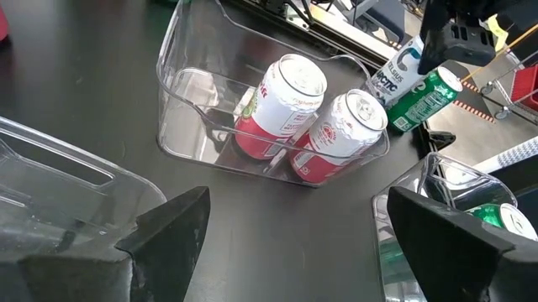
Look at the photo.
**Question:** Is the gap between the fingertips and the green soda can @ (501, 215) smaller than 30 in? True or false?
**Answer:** true

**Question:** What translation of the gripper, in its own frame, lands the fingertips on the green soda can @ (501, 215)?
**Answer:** 9.4 in to the right, 4.5 in down, 6.2 in forward

